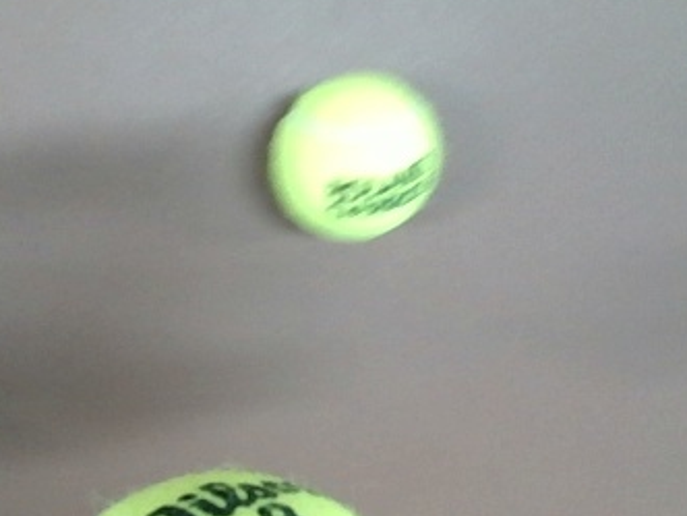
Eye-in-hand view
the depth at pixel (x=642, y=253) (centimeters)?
40.8

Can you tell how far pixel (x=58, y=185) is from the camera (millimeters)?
353

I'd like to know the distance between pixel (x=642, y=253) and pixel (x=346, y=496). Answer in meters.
0.192

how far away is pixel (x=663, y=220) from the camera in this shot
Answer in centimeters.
40.6

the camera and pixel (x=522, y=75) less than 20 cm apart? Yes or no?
no

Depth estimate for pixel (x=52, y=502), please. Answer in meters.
0.382

